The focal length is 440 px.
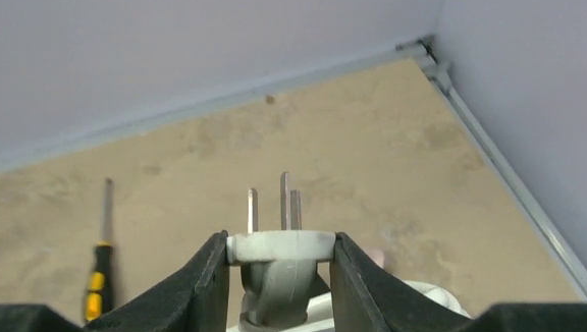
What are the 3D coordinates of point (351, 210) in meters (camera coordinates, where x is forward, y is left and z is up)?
(0.527, -0.068, -0.052)

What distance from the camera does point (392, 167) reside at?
55.6 centimetres

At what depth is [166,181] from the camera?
0.568 meters

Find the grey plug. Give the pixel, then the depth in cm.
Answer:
(283, 277), 12.0 cm

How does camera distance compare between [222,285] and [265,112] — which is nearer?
[222,285]

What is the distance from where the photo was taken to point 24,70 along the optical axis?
0.525 metres

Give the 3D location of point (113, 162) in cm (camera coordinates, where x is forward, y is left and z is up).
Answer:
(59.2, 24.3, 0.5)

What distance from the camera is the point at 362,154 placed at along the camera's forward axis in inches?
22.44

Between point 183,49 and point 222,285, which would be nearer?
point 222,285

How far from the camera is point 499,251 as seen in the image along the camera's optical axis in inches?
19.14

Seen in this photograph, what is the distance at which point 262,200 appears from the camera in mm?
542

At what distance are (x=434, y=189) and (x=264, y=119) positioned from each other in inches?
9.58

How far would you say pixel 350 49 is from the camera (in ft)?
2.136

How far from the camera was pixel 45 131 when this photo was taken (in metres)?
0.609

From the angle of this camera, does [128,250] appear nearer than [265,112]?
Yes

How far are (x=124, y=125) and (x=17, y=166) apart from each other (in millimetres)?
153

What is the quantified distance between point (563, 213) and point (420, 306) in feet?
1.705

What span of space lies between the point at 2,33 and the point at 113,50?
117mm
